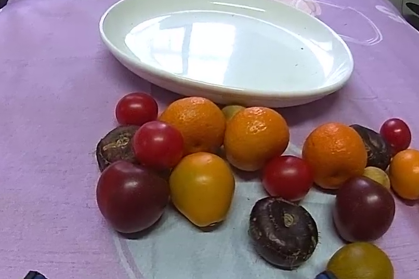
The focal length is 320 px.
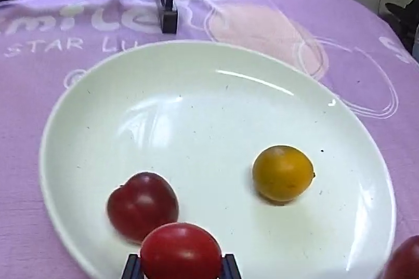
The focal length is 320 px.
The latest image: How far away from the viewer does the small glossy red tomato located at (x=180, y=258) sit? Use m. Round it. Approx. 0.11 meters.
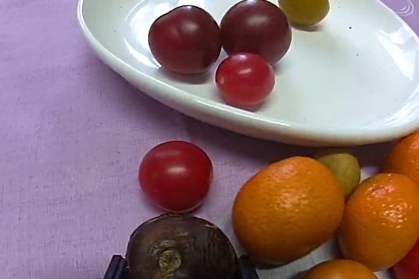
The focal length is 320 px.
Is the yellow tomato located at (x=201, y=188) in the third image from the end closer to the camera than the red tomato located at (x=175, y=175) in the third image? No.
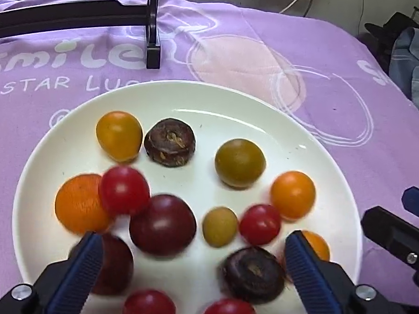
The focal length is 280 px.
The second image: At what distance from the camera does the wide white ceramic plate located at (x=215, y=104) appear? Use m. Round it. Approx. 0.27 meters.
